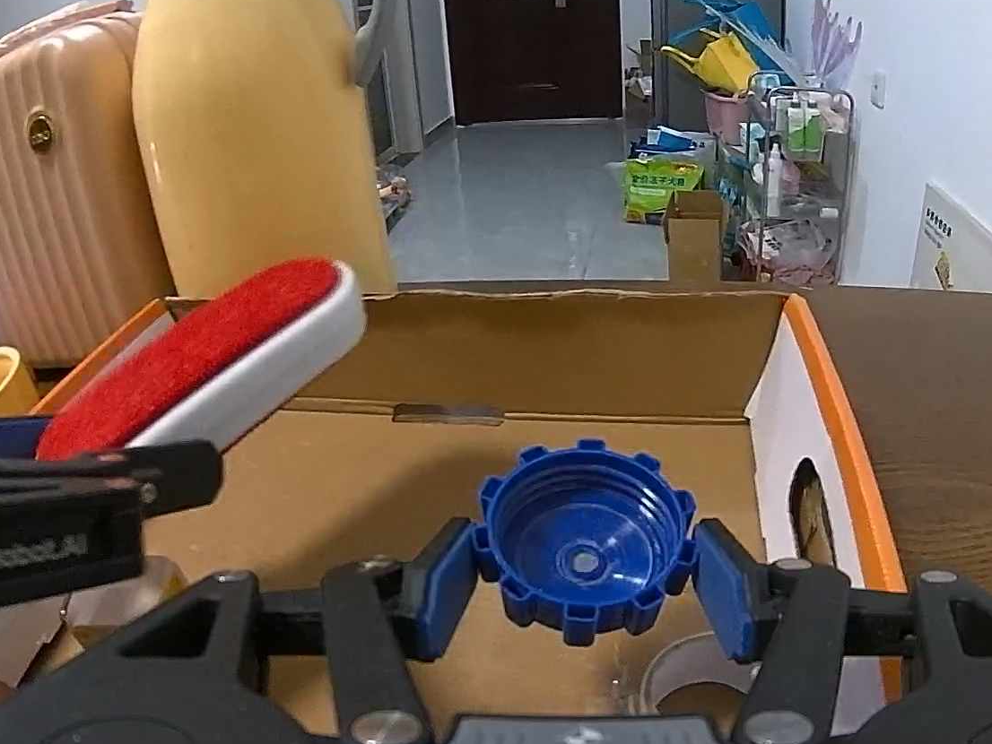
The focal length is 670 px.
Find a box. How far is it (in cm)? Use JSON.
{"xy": [696, 216], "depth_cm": 199.2}
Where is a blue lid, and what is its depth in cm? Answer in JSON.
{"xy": [586, 544], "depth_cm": 14.6}
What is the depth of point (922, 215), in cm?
123.1
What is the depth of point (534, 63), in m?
4.07
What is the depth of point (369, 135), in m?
0.35
